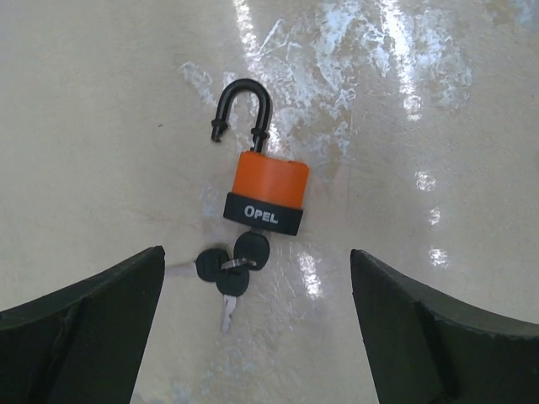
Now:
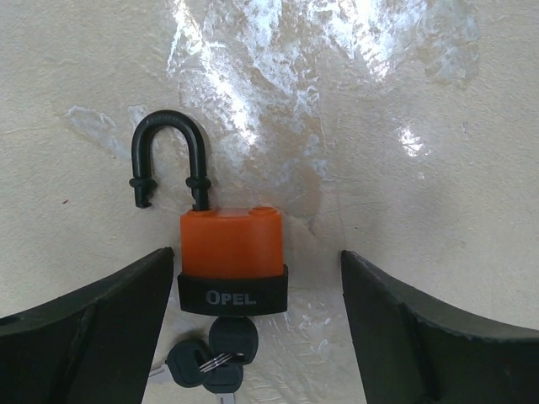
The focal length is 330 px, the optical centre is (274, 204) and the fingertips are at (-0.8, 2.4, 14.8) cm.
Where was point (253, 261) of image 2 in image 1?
[283, 193]
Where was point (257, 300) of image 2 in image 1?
[278, 220]
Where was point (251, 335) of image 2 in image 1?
[265, 250]
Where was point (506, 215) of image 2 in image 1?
[465, 213]
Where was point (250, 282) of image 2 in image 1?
[277, 207]
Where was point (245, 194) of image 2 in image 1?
[287, 152]
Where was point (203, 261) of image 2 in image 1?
[248, 185]
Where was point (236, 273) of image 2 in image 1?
[269, 199]
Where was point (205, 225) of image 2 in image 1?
[256, 161]
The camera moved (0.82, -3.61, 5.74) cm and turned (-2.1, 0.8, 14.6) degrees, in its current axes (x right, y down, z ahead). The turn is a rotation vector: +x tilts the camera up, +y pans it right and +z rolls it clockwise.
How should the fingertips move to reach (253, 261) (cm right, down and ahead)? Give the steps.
Same point in image 1: (283, 193)
Lens distortion: small
Without the rotation = (283, 193) rotated by (2.1, -0.8, -14.6) degrees = (274, 180)
Shift in y = 180 - 261 = -81 px
Pixels from centre = 180 - 204 = -24 px
Depth = (focal length * move down - pixels from centre * move ahead) / shift = (330 * (-3.61) - (-24) * 5.74) / (-81) = (-1191.3 - (-137.76)) / (-81) = -1053.54 / (-81) = 13.0 cm
Right of the camera = (x - centre x) * depth / focal length = (253 - 274) * 13.0 / 330 = -0.8 cm
Down from the camera = (y - centre y) * depth / focal length = (261 - 204) * 13.0 / 330 = 2.2 cm
From the fingertips = (right, down, depth) - fingertips = (-0.8, 2.2, 13.0) - (-0.8, 2.4, 14.8) = (0.0, -0.2, -1.8) cm
Between the fingers? maybe
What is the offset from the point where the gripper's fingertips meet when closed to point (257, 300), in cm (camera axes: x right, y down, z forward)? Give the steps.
Same point in image 1: (278, 220)
Lens distortion: small
Without the rotation = (278, 220) rotated by (2.1, -0.8, -14.6) degrees = (276, 207)
Shift in y = 207 - 300 = -93 px
Pixels from centre = 207 - 204 = 3 px
Depth = (focal length * move down - pixels from centre * move ahead) / shift = (330 * (-3.61) - 3 * 5.74) / (-93) = (-1191.3 - 17.22) / (-93) = -1208.52 / (-93) = 13.0 cm
Right of the camera = (x - centre x) * depth / focal length = (257 - 274) * 13.0 / 330 = -0.7 cm
Down from the camera = (y - centre y) * depth / focal length = (300 - 204) * 13.0 / 330 = 3.8 cm
From the fingertips = (right, down, depth) - fingertips = (-0.7, 3.8, 13.0) - (-0.8, 2.4, 14.8) = (0.1, 1.4, -1.8) cm
Between the fingers? yes
